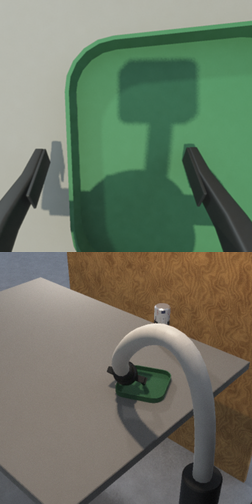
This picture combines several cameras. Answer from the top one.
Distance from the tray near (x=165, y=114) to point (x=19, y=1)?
It comes to 13.7 cm.
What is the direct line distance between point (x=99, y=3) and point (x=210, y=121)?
11.3 cm or so.
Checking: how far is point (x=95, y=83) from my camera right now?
That's 13.4 cm.
